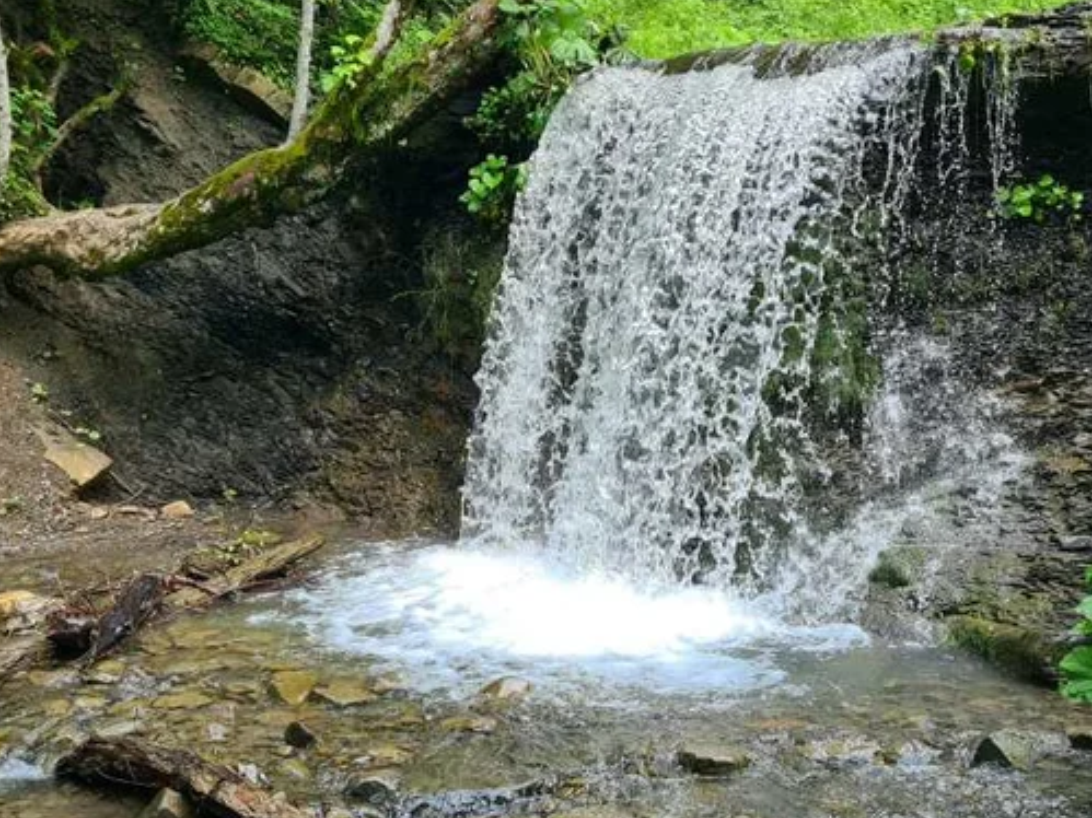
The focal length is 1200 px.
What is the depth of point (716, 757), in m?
4.695
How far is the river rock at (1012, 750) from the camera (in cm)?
466.0
